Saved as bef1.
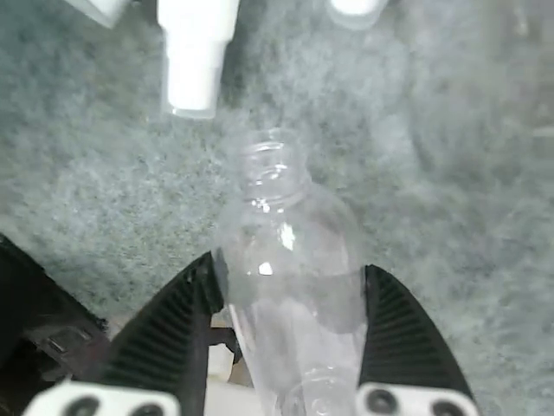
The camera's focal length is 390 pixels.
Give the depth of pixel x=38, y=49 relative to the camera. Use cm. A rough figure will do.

13 centimeters

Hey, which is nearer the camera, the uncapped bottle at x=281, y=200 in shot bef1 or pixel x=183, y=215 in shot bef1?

the uncapped bottle at x=281, y=200 in shot bef1

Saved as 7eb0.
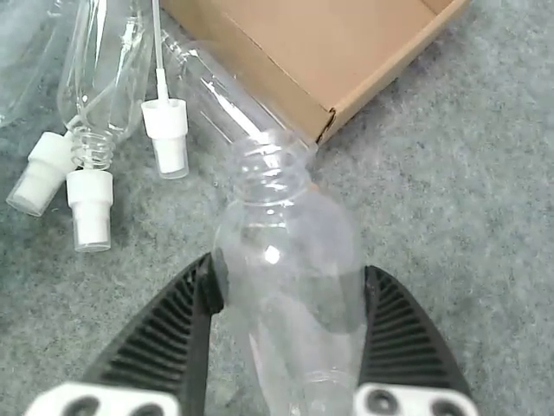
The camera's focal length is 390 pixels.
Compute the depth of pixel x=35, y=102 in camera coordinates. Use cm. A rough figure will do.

23 centimeters

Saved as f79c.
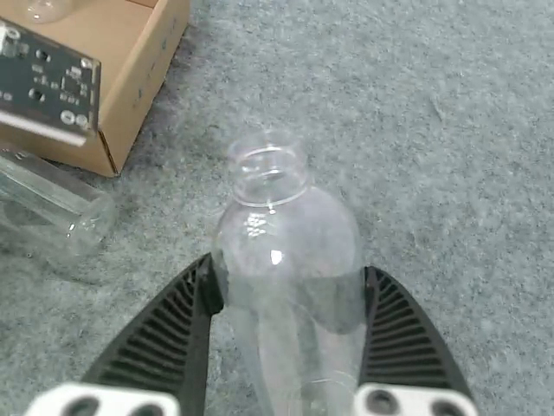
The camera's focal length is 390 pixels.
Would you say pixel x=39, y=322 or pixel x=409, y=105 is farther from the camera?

pixel x=409, y=105

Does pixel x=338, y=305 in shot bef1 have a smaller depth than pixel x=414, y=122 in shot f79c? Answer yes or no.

yes

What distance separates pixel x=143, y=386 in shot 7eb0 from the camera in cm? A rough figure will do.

8 centimeters

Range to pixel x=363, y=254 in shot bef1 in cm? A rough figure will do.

16 centimeters

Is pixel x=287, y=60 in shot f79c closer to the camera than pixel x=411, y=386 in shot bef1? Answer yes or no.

no

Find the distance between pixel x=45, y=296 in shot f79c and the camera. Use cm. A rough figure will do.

21 centimeters

